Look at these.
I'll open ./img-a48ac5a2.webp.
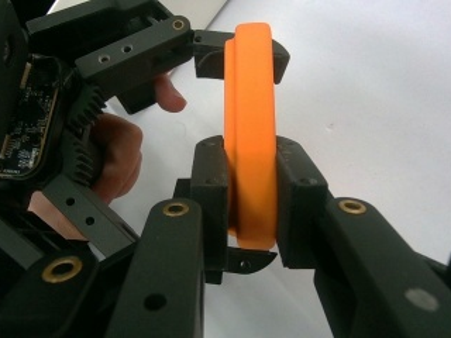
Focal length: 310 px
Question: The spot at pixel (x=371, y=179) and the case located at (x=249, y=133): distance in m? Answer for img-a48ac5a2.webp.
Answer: 0.155 m or so.

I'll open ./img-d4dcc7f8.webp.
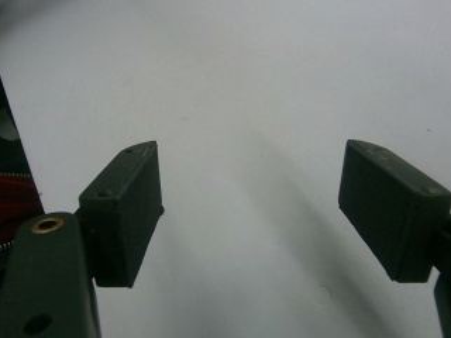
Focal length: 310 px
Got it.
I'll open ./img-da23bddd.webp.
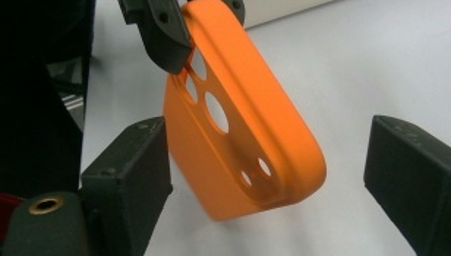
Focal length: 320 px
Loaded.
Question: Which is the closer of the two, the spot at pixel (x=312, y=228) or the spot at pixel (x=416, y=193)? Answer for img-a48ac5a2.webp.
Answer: That's the spot at pixel (x=312, y=228).

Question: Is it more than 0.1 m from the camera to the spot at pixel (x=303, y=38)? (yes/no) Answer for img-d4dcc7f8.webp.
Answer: yes

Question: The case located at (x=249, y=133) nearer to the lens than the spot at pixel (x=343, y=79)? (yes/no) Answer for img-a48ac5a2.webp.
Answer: yes

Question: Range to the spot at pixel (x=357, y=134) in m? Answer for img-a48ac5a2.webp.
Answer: Its depth is about 0.229 m.

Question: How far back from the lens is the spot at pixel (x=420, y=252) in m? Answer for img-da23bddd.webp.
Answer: 0.076 m.

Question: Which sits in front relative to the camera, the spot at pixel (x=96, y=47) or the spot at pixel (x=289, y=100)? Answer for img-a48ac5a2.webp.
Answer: The spot at pixel (x=96, y=47) is nearer the lens.

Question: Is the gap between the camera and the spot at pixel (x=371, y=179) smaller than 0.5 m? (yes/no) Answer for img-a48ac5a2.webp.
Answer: yes

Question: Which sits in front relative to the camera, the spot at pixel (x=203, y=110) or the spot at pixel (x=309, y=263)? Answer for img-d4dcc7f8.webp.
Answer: That would be the spot at pixel (x=309, y=263).

